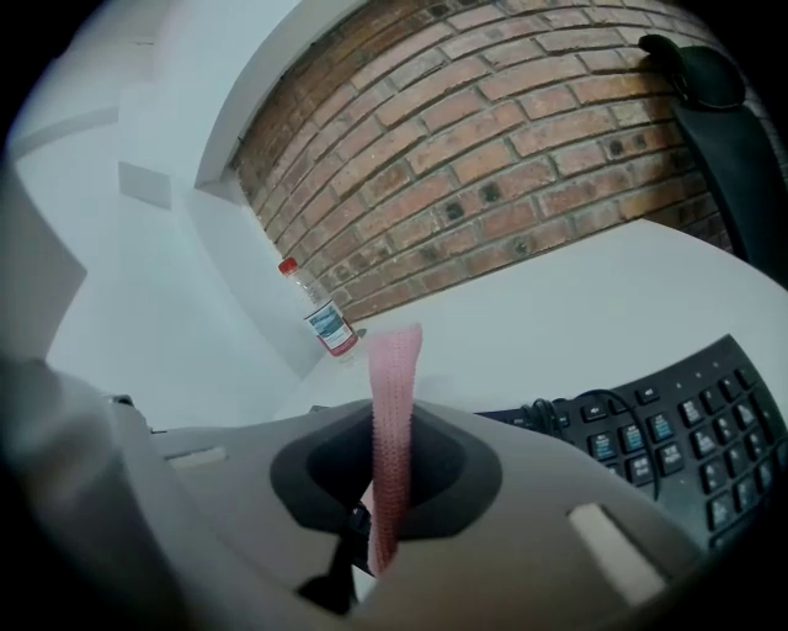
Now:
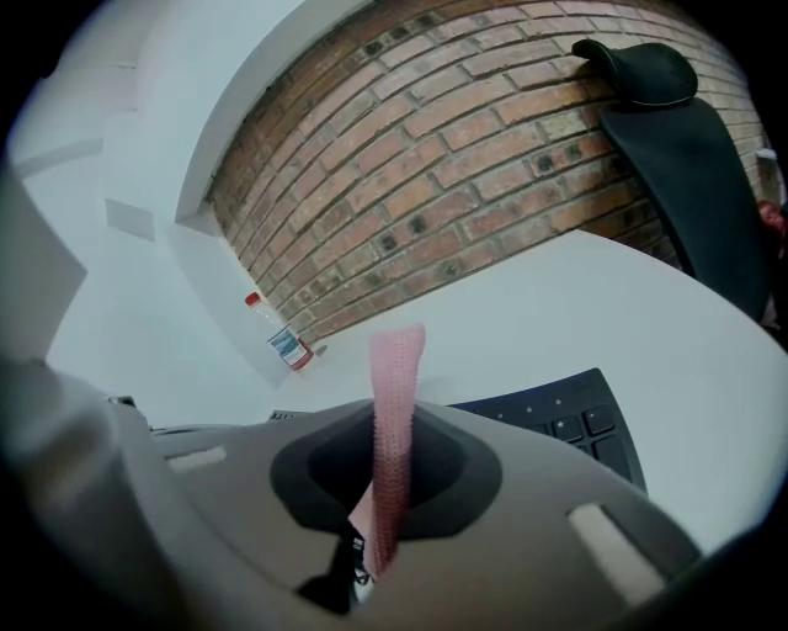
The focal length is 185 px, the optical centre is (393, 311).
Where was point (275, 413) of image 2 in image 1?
[313, 407]
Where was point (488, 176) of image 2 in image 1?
[565, 151]
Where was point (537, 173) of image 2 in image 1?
[609, 156]
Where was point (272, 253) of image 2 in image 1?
[307, 221]
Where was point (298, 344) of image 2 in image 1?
[343, 324]
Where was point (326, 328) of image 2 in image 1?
[364, 310]
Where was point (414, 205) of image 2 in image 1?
[488, 170]
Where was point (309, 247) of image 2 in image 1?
[354, 213]
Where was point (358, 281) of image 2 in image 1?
[411, 255]
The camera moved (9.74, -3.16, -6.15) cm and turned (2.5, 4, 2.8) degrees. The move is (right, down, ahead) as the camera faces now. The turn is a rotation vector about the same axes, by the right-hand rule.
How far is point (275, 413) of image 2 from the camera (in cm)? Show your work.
Same point in image 1: (313, 407)
Lens distortion: too large to triangulate
Depth by eye ≈ 27.8 cm
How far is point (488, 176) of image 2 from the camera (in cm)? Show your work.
Same point in image 1: (565, 151)
Lens distortion: too large to triangulate
Depth by eye ≈ 28.8 cm
